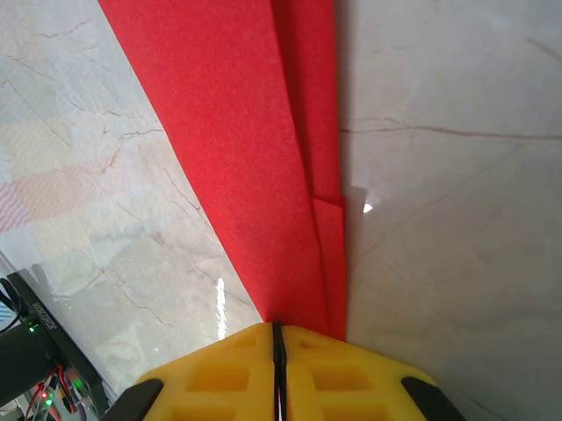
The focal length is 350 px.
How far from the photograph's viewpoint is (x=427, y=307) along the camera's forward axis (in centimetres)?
6.1

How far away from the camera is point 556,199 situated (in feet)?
0.142

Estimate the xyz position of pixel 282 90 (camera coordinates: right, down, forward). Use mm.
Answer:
(1, -21, 61)

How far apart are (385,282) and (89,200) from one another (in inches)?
5.36

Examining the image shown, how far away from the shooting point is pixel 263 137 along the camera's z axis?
2.66 inches

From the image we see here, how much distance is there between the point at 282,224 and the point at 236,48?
0.036 metres

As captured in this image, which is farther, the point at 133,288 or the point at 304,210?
the point at 133,288

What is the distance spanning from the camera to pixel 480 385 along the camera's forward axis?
0.060m

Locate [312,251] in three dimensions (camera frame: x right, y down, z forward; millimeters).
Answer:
(7, 8, 72)

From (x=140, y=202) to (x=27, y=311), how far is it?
0.362 m

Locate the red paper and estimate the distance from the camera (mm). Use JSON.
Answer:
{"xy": [247, 158], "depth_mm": 73}

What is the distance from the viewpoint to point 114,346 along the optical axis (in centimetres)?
22.2

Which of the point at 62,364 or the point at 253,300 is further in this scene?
the point at 62,364

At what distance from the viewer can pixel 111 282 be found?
175 millimetres

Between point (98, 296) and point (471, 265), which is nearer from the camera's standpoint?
point (471, 265)

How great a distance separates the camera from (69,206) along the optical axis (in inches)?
6.85

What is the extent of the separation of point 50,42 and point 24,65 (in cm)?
3.6

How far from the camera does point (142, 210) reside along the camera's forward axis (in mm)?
121
